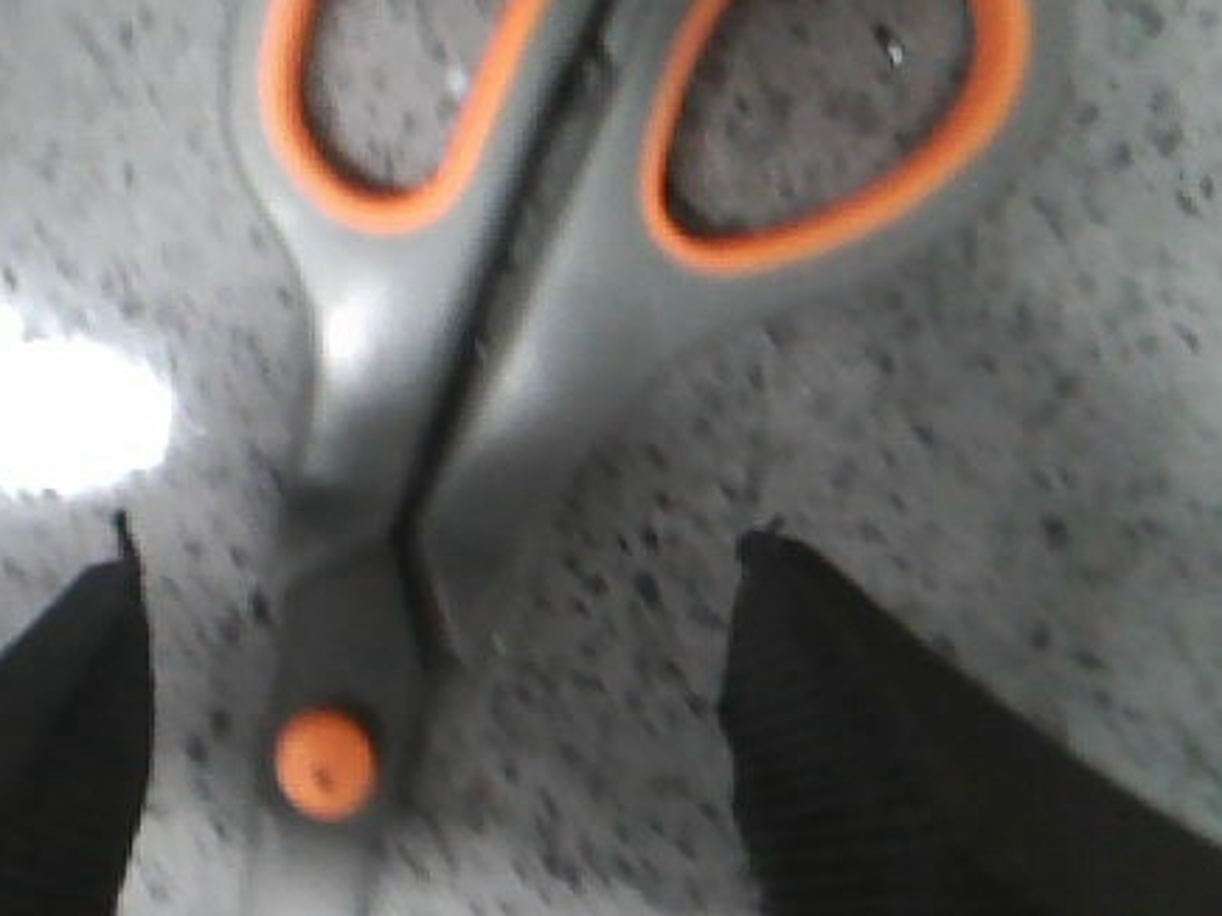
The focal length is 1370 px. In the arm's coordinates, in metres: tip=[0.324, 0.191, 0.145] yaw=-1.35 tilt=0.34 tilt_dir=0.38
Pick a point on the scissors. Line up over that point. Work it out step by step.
Scissors: pixel (442, 448)
Going straight down, the gripper lands at: (466, 584)
Gap right in the picture ~ -0.002 m
Gap up in the picture ~ 0.014 m
Picture right, in the arm's axes = (cos(yaw), sin(yaw)) = (cos(-1.35), sin(-1.35)) = (0.219, -0.976)
Picture up, in the arm's axes = (-sin(yaw), cos(yaw)) = (0.976, 0.219)
Move = gap right * picture right + gap up * picture up = -0.002 * (0.219, -0.976) + 0.014 * (0.976, 0.219) = (0.013, 0.005) m
Target = tip + move = (0.324, 0.191) + (0.013, 0.005) = (0.337, 0.196) m
Distance to move = sqrt(0.013**2 + 0.005**2) = 0.014 m
Already lined up (within 0.02 m)? 0.014 < 0.02, so yes
